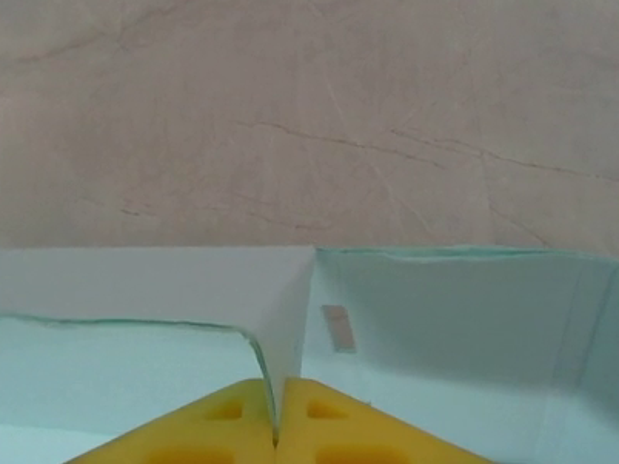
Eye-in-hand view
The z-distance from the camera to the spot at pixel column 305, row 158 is 206 mm.
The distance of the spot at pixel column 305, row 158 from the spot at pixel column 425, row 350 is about 74 mm.
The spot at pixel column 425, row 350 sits 178 mm from the camera.
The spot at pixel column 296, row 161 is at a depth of 207 mm.
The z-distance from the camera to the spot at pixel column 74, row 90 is 240 mm.
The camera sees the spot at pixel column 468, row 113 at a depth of 190 mm.
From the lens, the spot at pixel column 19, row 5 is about 255 mm away.
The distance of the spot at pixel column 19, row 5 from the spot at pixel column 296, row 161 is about 155 mm.
